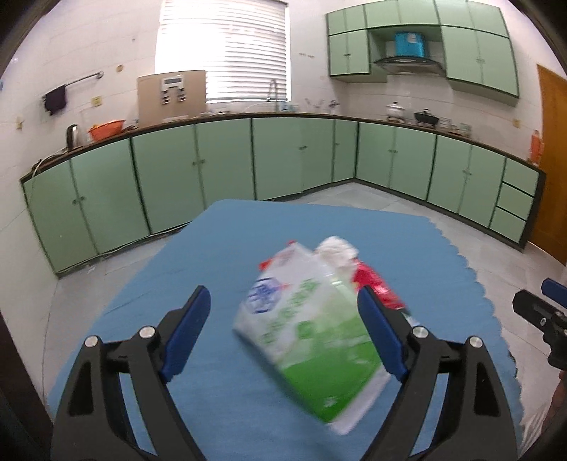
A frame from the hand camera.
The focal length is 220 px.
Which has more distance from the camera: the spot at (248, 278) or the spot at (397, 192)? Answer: The spot at (397, 192).
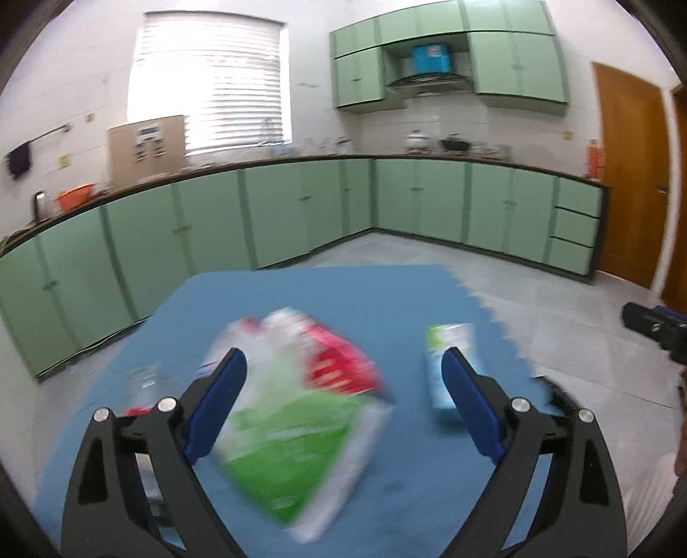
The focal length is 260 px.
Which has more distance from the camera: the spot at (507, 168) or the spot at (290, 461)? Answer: The spot at (507, 168).
